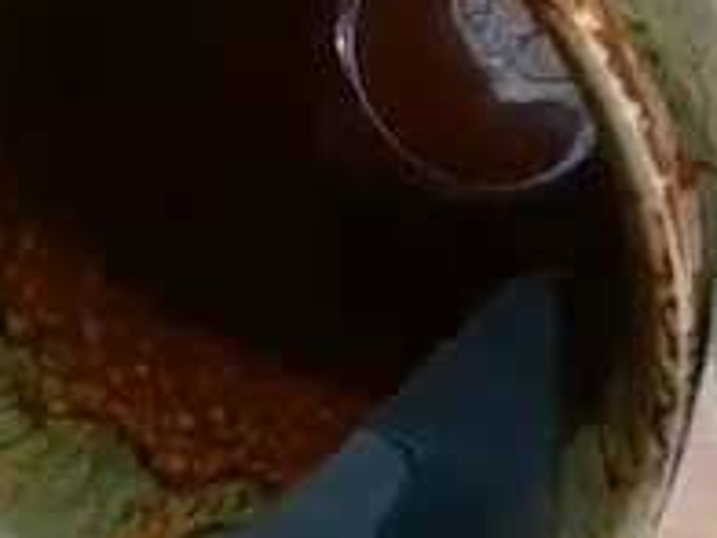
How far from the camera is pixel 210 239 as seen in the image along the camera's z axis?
178 millimetres

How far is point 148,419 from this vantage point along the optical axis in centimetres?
15.8

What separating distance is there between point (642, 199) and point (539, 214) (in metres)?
0.086

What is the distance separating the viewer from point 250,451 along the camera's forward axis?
0.158 m

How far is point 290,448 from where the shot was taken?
0.522ft

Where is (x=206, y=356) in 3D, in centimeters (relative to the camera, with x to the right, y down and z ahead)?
(-2.0, 1.1, 16.8)

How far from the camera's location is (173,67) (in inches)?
6.80

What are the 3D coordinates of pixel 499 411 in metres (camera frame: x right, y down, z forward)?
(0.009, 0.009, 0.077)

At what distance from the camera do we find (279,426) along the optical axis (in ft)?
0.531

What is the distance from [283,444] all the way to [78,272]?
0.035 metres

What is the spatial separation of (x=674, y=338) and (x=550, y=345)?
0.013 meters

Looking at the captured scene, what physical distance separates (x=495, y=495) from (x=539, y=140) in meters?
0.122

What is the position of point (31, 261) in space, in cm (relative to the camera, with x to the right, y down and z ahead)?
(-4.1, -0.1, 15.9)

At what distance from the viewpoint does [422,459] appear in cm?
7.1

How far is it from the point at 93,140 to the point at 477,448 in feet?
0.351

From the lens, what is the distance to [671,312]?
9.5 centimetres

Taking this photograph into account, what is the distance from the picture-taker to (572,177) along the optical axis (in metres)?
0.180

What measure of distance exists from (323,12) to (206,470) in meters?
0.072
